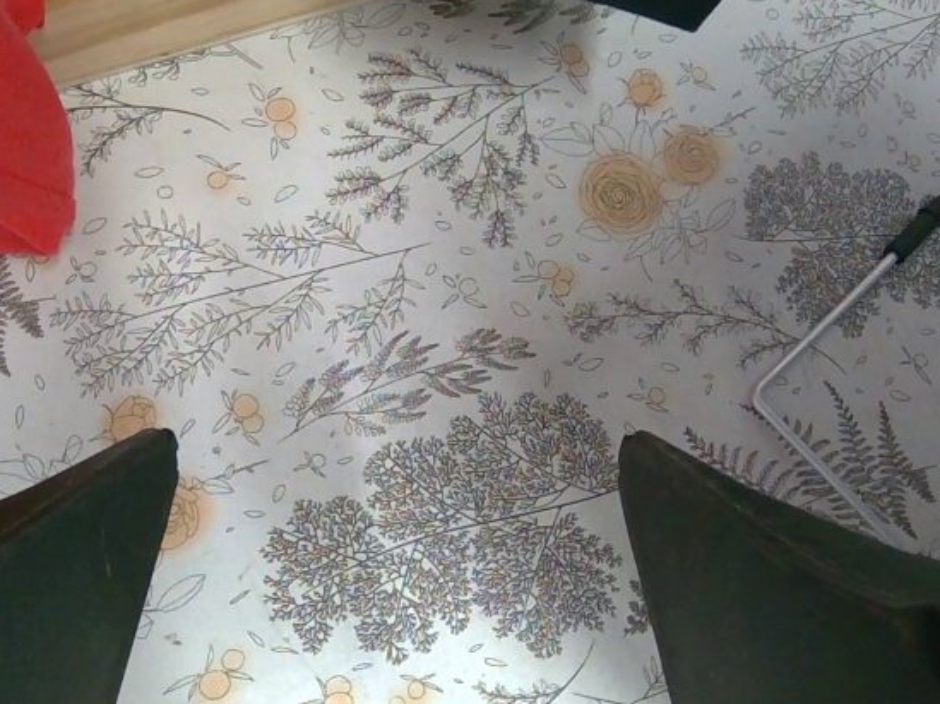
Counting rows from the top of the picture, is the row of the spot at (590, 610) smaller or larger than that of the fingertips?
larger
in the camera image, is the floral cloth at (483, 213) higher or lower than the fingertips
higher
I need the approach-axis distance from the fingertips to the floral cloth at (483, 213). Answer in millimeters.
173 millimeters
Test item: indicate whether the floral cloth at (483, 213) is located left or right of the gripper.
right
